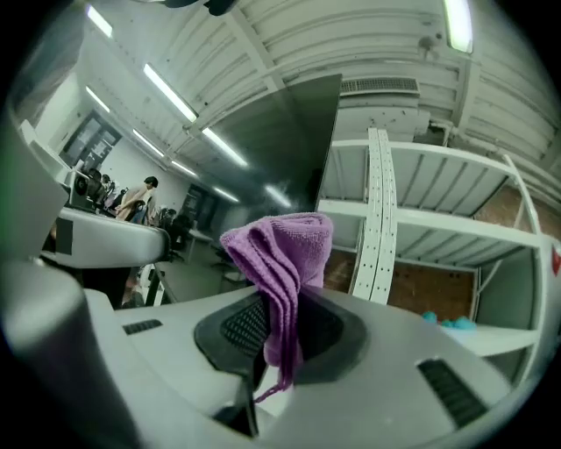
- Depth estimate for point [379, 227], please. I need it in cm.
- 38.0 centimetres
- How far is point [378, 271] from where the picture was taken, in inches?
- 13.1 inches
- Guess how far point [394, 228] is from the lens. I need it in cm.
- 36.0 centimetres
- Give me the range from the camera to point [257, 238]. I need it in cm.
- 9.5 centimetres
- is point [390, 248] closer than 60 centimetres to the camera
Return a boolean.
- True
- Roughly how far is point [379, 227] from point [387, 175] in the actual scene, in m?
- 0.240 metres
